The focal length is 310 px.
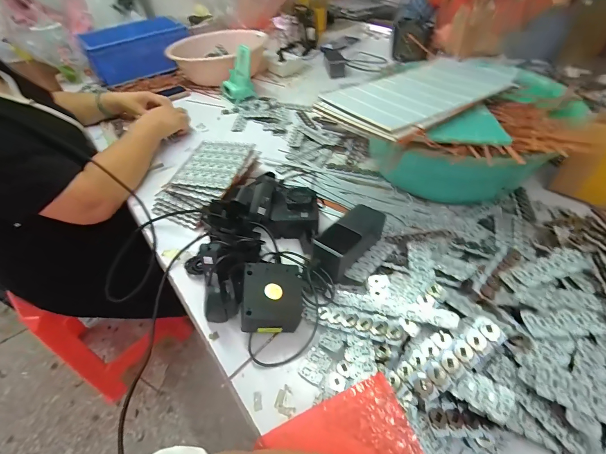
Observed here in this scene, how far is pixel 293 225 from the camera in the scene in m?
0.492

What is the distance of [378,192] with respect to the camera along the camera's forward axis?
1.892 feet

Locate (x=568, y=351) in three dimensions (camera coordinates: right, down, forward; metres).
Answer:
(0.269, 0.126, 0.314)

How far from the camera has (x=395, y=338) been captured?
0.353 metres

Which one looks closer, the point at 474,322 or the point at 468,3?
the point at 474,322

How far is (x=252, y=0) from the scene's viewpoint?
1.200 m

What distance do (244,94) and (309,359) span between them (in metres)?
0.765

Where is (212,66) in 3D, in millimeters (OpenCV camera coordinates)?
(-307, -548, 1054)

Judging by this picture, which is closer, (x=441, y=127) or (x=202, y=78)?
(x=441, y=127)

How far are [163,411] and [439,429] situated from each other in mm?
1030

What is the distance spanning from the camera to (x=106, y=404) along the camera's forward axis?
3.415ft

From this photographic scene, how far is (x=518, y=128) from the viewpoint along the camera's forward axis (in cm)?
42.3

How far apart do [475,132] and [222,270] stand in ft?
1.258

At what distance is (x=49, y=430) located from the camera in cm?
100.4

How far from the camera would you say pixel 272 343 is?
396 millimetres

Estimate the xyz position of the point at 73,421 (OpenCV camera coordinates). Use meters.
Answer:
(-0.756, 0.641, 1.023)

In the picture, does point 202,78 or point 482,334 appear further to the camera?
point 202,78

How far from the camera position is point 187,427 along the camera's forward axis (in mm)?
1007

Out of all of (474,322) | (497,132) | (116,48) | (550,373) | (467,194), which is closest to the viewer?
(550,373)

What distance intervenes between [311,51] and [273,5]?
10.63 inches

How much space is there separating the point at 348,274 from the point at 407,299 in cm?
8.3

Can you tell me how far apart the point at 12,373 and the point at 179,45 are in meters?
1.313

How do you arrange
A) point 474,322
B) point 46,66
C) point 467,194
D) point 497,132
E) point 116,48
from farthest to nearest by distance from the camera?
point 46,66
point 116,48
point 467,194
point 497,132
point 474,322
